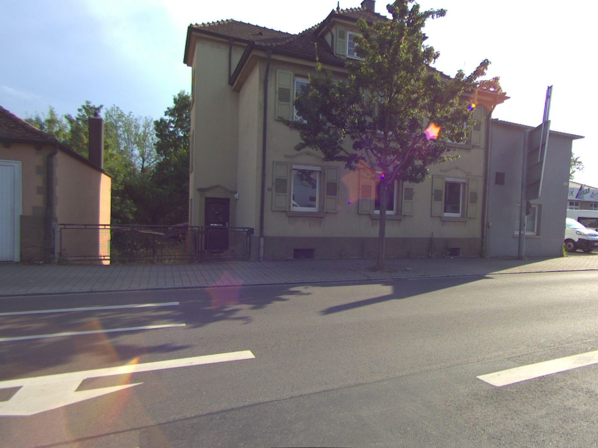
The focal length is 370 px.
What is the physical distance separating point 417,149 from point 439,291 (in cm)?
518

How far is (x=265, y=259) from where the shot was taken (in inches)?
460

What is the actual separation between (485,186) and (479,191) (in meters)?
0.39

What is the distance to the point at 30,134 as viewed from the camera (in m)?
9.83

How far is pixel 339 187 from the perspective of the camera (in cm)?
1312

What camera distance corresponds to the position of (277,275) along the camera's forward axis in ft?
30.9

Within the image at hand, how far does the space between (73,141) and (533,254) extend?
43238 millimetres

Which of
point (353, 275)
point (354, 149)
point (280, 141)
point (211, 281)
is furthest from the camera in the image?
point (354, 149)

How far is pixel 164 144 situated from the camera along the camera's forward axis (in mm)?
50687

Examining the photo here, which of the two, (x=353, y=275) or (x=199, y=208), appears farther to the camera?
(x=199, y=208)

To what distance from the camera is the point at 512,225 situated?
16.4 m

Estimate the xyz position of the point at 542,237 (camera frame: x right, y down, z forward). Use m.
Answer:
(11.48, 0.62, 16.93)

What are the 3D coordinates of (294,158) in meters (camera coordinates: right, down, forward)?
(-0.14, -2.12, 12.48)

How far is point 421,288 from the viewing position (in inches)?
325

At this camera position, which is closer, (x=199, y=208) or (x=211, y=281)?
(x=211, y=281)

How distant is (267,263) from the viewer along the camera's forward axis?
1111cm

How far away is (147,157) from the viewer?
66106 millimetres

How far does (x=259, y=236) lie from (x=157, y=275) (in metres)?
3.86

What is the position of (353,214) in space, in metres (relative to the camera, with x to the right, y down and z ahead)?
(1.98, -0.33, 13.34)

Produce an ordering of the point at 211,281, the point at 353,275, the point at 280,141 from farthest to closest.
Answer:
the point at 280,141 > the point at 353,275 > the point at 211,281

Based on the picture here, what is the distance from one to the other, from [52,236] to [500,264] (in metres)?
14.0

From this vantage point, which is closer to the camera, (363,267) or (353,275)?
(353,275)

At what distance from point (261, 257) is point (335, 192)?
3.41m
